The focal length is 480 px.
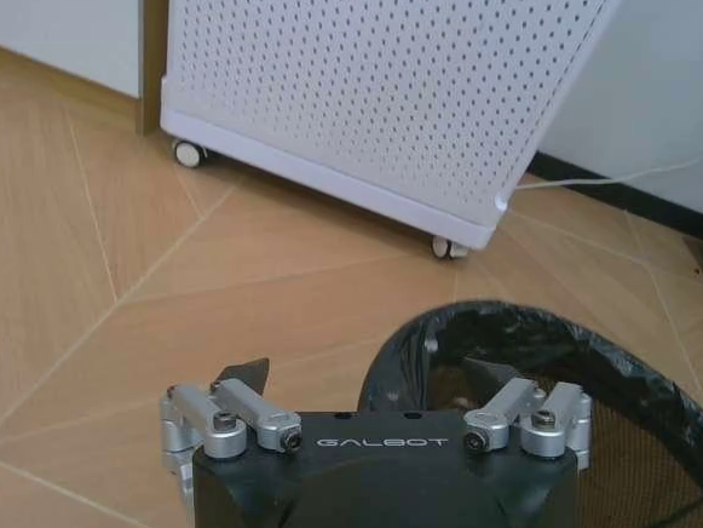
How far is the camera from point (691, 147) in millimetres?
1069

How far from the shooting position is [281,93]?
0.68 metres

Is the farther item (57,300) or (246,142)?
(246,142)

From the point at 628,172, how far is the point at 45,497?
1248mm

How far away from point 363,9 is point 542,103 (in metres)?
0.26

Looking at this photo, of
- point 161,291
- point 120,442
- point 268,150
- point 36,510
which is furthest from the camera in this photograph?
point 268,150

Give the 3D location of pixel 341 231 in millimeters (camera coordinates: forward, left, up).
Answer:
(790, 16, 53)

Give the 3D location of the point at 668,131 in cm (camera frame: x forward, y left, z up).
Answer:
(106.3, -70.6, 29.5)

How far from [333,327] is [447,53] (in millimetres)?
378

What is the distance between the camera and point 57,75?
2.793ft

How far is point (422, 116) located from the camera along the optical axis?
0.65 m

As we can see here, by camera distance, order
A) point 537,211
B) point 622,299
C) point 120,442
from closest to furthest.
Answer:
point 120,442 < point 622,299 < point 537,211

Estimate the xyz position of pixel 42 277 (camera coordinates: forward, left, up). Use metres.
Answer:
(0.558, 0.368, -0.017)

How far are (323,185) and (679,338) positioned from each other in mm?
667

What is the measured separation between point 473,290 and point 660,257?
21.53 inches

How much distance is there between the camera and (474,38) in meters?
0.58

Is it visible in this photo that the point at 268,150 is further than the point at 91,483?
Yes

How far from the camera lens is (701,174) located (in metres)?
1.10

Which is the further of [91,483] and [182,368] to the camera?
[182,368]

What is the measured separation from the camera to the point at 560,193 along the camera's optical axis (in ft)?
3.76

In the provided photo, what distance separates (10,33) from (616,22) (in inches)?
44.39

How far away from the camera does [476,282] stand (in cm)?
79.1

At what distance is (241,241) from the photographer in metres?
0.70
